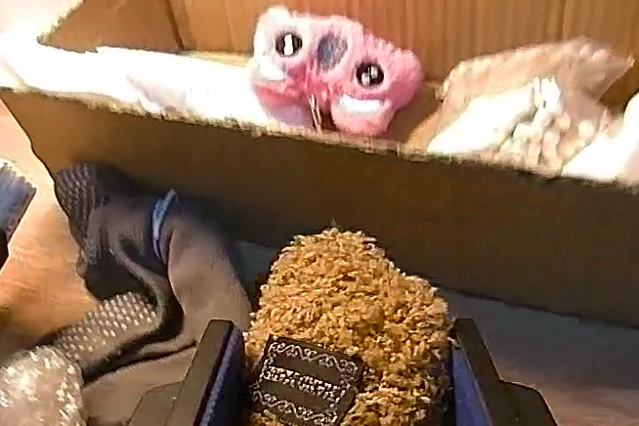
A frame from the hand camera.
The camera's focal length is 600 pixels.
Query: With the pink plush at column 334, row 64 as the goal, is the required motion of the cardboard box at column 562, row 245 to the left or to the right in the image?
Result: Left.
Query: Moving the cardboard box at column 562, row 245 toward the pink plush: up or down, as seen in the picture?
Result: Up.
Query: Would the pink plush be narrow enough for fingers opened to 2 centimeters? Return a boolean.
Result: False
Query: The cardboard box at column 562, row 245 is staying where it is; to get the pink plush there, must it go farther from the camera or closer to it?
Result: Closer.
